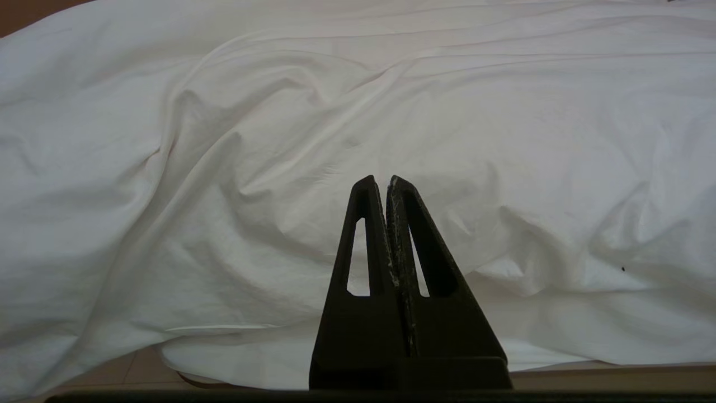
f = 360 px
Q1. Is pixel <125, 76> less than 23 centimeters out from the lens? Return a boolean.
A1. false

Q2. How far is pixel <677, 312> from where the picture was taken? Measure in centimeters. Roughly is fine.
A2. 43 centimeters from the camera.

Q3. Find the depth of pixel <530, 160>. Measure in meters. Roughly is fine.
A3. 0.31 meters.

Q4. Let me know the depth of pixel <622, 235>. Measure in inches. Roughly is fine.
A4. 12 inches or so.

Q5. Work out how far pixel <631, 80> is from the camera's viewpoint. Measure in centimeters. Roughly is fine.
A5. Around 38 centimeters.

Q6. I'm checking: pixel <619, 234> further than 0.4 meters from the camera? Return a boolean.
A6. false

